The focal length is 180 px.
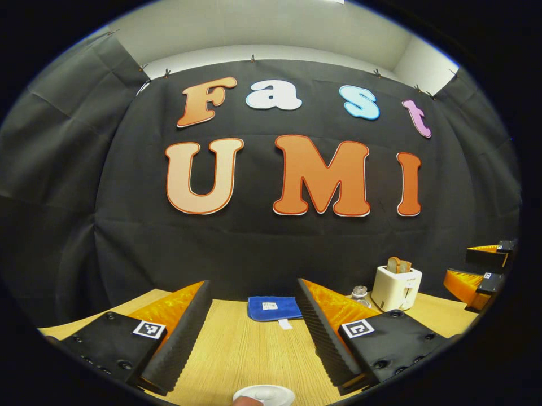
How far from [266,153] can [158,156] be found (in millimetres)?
440

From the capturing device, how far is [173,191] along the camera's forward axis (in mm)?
590

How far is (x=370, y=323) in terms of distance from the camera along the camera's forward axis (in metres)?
0.063

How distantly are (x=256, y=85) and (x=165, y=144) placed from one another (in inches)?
19.44

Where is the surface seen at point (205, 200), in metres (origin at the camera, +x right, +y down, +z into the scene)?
(-0.226, -0.011, 0.593)

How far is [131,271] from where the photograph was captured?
0.527m

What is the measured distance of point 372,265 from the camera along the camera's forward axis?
1.832ft

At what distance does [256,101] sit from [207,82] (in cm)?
30.5

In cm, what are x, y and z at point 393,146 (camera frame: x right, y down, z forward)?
(52.1, -26.6, 59.7)

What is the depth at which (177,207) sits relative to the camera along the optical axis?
0.585m

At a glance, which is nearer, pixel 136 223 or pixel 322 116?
pixel 136 223

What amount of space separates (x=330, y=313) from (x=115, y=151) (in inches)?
34.69

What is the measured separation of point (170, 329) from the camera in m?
0.063

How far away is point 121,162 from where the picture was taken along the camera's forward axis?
1.758 ft

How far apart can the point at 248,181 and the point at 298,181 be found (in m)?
0.173

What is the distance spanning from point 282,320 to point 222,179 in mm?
577

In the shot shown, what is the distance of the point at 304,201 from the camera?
606 millimetres

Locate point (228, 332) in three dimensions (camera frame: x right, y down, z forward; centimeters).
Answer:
(-10.9, 42.1, 37.8)

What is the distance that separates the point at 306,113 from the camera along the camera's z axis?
644 millimetres

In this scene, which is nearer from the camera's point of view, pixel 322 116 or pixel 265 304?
pixel 265 304
